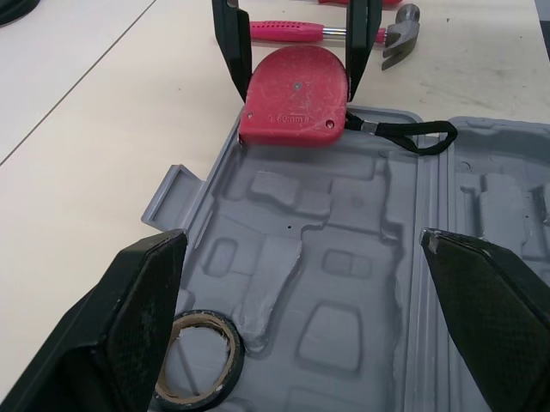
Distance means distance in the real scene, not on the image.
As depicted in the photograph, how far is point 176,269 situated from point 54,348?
3.7cm

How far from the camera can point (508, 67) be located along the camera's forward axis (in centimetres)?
25.9

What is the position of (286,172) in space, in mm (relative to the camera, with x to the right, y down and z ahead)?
(6, -22, 212)

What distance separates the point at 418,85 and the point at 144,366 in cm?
26.6

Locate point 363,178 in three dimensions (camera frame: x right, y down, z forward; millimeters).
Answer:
(51, -17, 201)

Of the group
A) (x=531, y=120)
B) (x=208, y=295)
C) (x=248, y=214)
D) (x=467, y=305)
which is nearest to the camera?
(x=467, y=305)

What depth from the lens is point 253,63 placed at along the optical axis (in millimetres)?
301

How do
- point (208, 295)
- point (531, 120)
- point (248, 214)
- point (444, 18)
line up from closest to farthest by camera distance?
1. point (208, 295)
2. point (248, 214)
3. point (531, 120)
4. point (444, 18)

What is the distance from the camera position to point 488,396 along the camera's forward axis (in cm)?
7.1

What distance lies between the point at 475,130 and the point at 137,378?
0.21 meters

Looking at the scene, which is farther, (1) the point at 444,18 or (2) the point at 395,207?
(1) the point at 444,18

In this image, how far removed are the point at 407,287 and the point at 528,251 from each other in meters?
0.07

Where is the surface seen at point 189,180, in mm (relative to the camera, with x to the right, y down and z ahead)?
(-50, -15, 191)

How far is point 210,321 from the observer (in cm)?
15.7

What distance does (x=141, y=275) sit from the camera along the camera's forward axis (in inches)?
2.66

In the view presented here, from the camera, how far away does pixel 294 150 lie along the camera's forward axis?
8.70 inches

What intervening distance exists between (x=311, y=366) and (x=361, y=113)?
15.6cm

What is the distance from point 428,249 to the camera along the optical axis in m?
0.10

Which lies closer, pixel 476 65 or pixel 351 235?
pixel 351 235

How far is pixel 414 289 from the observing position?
0.520 ft

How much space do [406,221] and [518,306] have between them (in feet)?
0.39

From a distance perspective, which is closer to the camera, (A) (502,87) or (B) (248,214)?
(B) (248,214)

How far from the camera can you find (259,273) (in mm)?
169
